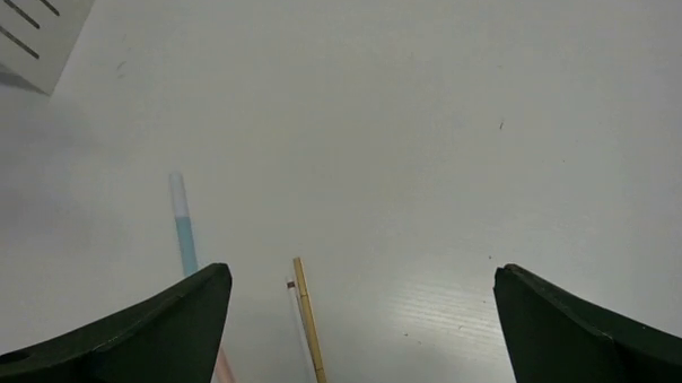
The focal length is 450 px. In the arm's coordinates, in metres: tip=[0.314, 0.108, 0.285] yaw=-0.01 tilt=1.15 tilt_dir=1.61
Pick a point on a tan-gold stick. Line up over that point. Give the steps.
Tan-gold stick: pixel (307, 313)
Where the gripper would land: (398, 317)
Offset right in the picture ≈ -0.091 m
Offset up in the picture ≈ 0.006 m
Picture right, in the arm's axes = (cos(yaw), sin(yaw)) = (cos(-0.01), sin(-0.01)) = (1.000, -0.010)
Picture up, in the arm's axes = (-sin(yaw), cos(yaw)) = (0.010, 1.000)
Move = offset right · picture right + offset up · picture up = -0.091 · (1.000, -0.010) + 0.006 · (0.010, 1.000) = (-0.091, 0.007) m
Goal = tip + move = (0.314, 0.108) + (-0.091, 0.007) = (0.223, 0.115) m
Distance to move = √((-0.091)² + 0.007²) = 0.091 m
Lined up before moving (within 0.02 m)? 0.091 ≥ 0.02, so no
